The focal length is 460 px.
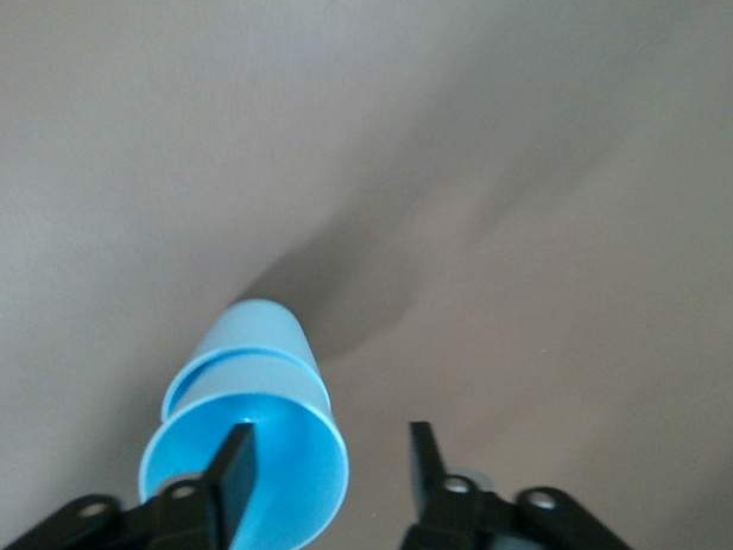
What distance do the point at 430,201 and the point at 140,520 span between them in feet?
0.738

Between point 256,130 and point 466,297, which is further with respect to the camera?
point 466,297

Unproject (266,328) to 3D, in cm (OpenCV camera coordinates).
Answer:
(-5.1, 2.7, 23.3)

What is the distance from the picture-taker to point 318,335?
0.302 meters

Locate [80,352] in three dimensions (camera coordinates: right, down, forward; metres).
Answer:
(-0.176, 0.048, 0.280)

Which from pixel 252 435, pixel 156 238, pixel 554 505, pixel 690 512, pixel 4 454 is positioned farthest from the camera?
pixel 690 512

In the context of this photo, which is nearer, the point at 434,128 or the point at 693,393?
the point at 434,128

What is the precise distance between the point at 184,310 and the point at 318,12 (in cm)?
18.7

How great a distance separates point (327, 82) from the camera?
9.96 inches

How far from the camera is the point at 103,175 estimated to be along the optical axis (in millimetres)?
250

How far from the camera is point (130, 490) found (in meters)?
0.318

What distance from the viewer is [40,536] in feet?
0.315

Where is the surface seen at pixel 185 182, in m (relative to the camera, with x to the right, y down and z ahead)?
(-0.102, -0.052, 0.258)

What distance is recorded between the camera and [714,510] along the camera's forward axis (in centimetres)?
42.5

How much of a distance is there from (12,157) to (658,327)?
1.421 ft

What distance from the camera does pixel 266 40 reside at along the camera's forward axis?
0.793 ft

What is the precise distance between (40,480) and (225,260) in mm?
199

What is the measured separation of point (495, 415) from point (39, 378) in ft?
1.017

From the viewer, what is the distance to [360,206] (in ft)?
0.914

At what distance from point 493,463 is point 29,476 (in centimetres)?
33.1

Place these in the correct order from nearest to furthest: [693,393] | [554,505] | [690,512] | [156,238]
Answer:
[554,505] < [156,238] < [693,393] < [690,512]

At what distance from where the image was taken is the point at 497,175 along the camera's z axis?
28.6 cm
